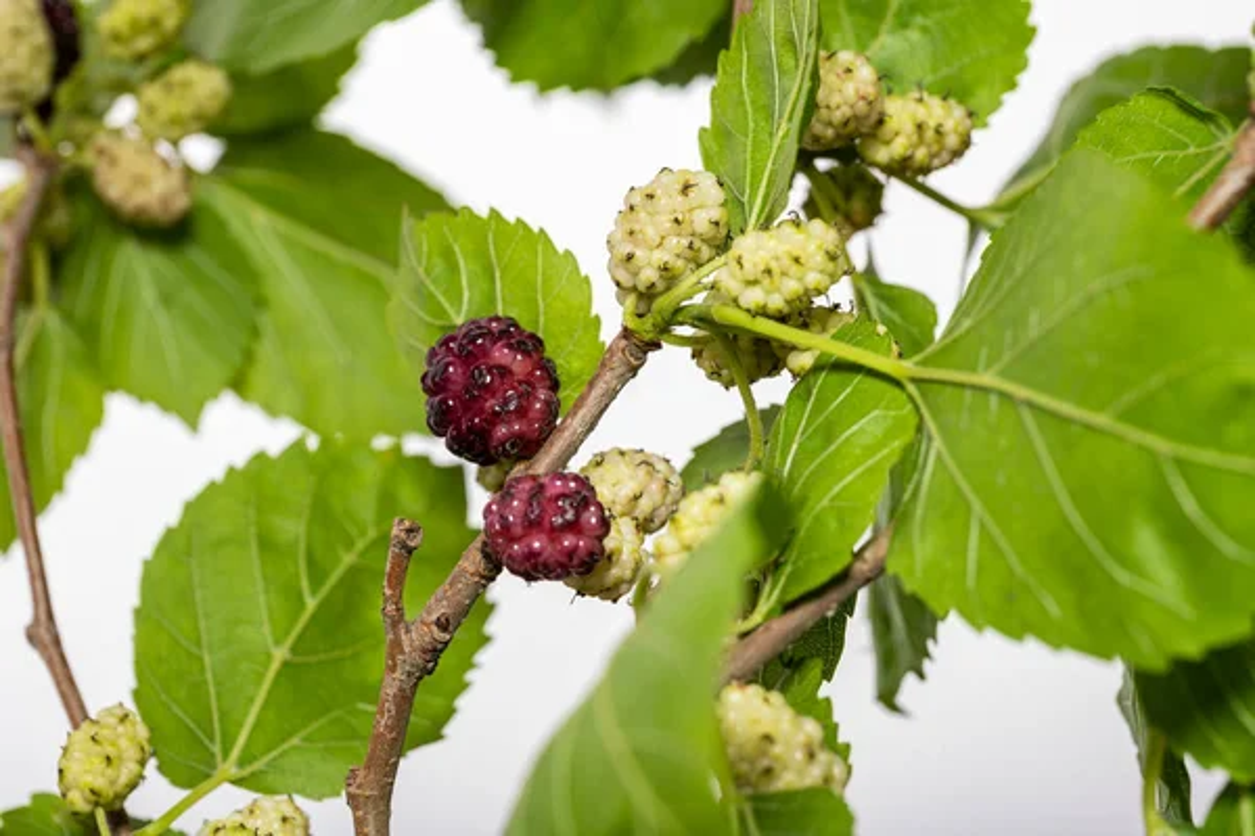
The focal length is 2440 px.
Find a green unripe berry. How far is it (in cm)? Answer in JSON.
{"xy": [103, 761], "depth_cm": 28.4}
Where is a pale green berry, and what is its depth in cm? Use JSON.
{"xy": [783, 268], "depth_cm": 24.4}
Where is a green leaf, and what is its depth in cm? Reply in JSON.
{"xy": [291, 617], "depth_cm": 30.7}
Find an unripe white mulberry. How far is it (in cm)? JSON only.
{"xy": [774, 742], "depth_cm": 22.8}
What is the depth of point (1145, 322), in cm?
21.2
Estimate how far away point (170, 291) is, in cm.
38.7
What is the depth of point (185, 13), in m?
0.361
